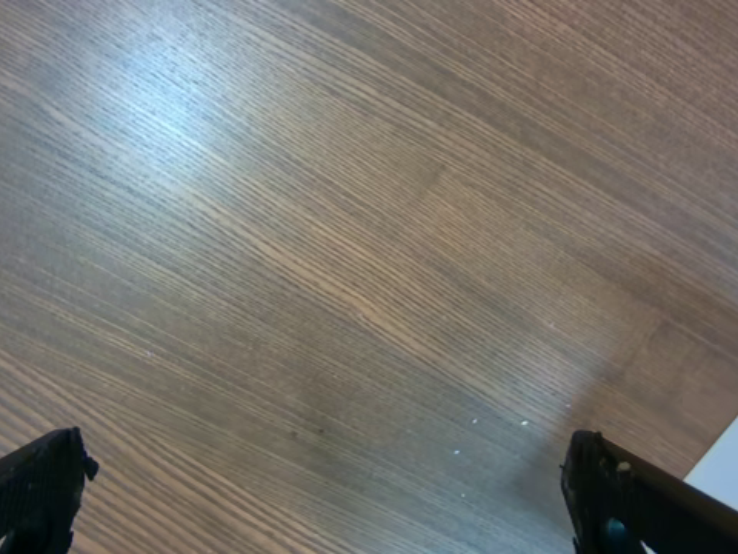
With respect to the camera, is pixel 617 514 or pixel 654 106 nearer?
pixel 617 514

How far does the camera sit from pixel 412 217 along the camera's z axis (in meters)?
0.29

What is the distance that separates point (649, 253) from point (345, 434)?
0.21 metres

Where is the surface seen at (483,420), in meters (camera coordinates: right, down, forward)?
(0.069, 0.087, 0.308)

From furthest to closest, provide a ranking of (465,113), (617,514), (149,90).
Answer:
(465,113) > (149,90) > (617,514)

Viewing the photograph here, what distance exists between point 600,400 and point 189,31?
1.051 ft

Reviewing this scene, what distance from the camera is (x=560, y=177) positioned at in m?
0.30

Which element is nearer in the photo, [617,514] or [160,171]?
[617,514]

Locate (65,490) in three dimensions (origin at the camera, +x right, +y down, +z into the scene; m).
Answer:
(-0.054, 0.038, 0.084)

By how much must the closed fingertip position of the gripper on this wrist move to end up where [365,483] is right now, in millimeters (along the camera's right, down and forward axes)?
(6, 91, 207)

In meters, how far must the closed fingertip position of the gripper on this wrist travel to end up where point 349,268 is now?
0.20

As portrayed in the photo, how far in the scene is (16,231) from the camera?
0.26m

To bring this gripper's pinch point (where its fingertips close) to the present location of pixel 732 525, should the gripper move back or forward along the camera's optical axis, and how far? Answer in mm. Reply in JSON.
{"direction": "back", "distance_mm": 31}

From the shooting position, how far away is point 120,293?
0.27 meters

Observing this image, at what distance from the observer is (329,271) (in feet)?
0.93

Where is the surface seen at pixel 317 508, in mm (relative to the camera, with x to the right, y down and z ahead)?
(-32, 140, 300)

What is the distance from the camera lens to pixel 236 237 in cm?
27.5

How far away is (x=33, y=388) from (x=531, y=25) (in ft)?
1.14

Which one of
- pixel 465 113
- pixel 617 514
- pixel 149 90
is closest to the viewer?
pixel 617 514

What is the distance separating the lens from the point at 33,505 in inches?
2.96

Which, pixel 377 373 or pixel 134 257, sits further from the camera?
pixel 377 373

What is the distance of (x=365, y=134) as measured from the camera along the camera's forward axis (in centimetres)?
27.9

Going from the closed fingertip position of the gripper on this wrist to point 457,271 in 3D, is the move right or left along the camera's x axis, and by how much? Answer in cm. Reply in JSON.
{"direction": "right", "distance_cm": 6.0}

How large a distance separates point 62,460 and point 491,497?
284 millimetres

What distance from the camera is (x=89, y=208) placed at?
0.860 feet

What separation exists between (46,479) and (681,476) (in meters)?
0.37

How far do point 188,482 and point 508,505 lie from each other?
197mm
